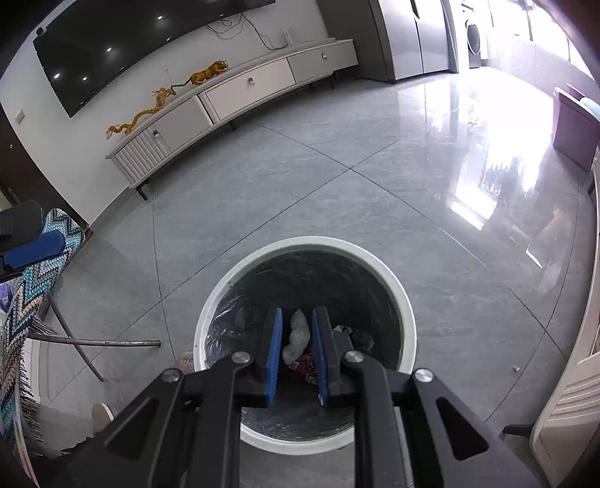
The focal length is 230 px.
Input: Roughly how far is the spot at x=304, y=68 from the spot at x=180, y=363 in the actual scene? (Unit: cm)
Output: approx 165.1 cm
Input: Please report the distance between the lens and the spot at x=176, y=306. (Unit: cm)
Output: The depth is 63.0 cm.
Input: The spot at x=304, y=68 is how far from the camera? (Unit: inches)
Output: Roughly 45.1 in from the viewpoint.
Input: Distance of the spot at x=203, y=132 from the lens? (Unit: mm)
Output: 1143 mm.
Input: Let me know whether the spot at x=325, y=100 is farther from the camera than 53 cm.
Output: yes
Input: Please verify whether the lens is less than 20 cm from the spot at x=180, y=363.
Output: no
